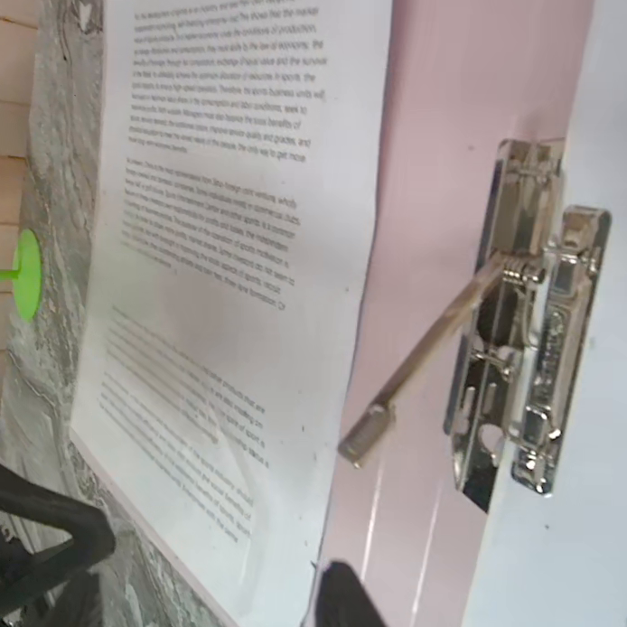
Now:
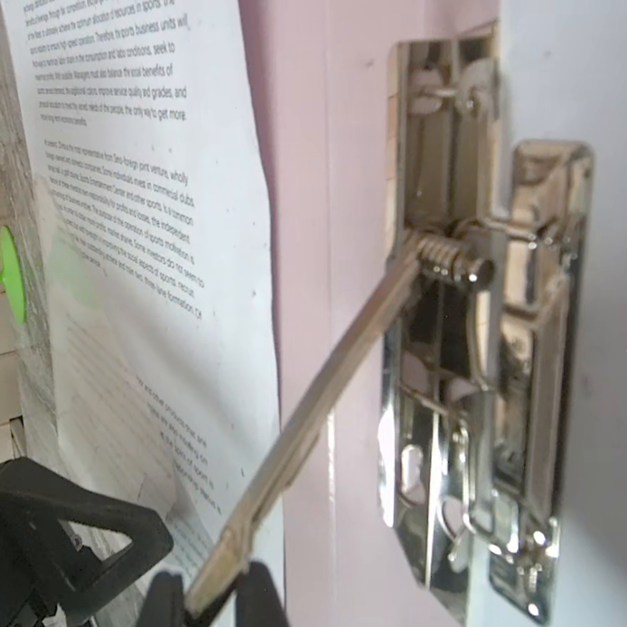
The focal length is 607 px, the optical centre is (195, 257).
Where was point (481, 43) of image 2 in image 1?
[549, 150]
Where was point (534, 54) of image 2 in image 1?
[587, 161]
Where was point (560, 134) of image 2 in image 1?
[593, 204]
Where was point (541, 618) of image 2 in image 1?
[543, 490]
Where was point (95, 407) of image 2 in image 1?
[128, 390]
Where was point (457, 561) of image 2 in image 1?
[492, 462]
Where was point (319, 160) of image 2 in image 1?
[422, 203]
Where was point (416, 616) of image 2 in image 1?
[449, 512]
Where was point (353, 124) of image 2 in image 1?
[454, 184]
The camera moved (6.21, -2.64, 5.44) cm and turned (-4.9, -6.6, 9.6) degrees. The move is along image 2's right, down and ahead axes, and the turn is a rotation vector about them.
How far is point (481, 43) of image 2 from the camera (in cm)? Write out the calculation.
Match in image 1: (549, 150)
Lens distortion: small, but non-square pixels can throw off triangulation
Depth ≈ 8.4 cm
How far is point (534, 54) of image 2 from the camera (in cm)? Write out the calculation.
Match in image 1: (587, 161)
Lens distortion: small, but non-square pixels can throw off triangulation
Depth ≈ 7.7 cm
